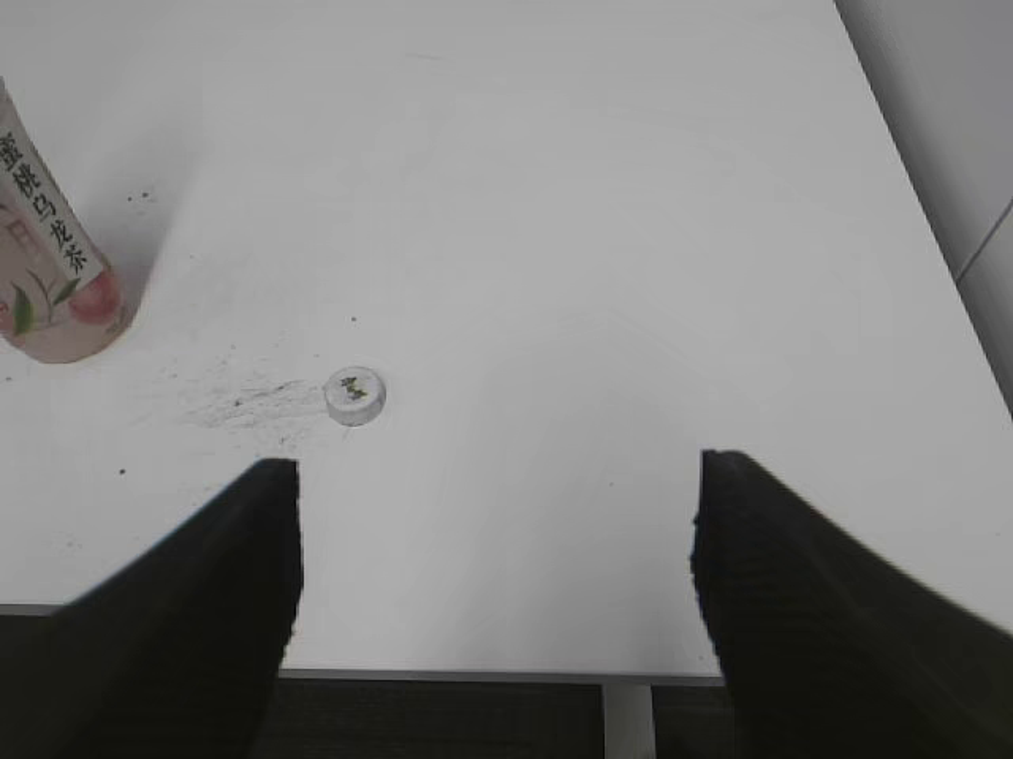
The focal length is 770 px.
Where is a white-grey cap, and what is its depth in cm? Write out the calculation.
Position in the image: (353, 394)
Opposite edges: (326, 405), (383, 386)
Apparent size = sqrt((383 - 326)^2 + (405 - 386)^2) = 60 px
True size: about 2.9 cm
Depth = focal length * true size / apparent size = 770 * 2.9 / 60 = 37.2 cm
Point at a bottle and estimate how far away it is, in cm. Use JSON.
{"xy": [60, 304], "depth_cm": 38.7}
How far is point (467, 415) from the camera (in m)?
0.395
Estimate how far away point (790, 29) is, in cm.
59.4
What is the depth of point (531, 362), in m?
0.414
